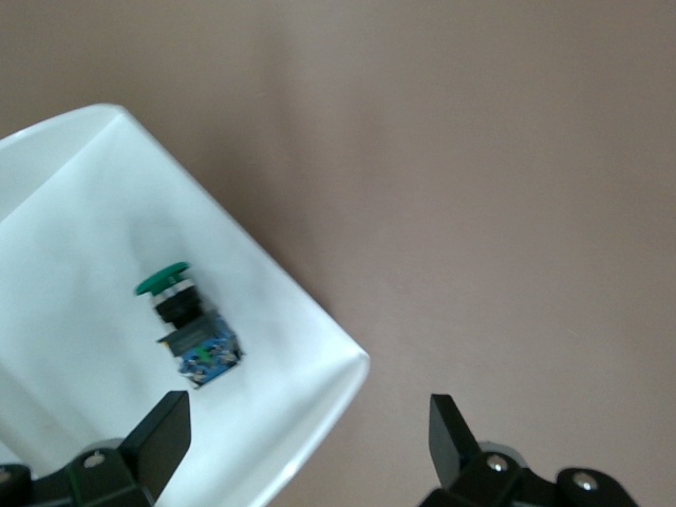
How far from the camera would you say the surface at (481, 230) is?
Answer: 37.5 cm
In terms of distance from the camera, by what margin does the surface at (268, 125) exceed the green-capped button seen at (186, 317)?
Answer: 9.9 cm
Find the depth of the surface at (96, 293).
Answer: 29.7 cm
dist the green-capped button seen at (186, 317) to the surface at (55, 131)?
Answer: 13.9 cm
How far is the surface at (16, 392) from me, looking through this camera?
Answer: 28.9 cm
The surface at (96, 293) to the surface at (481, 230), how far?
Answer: 32.1 cm
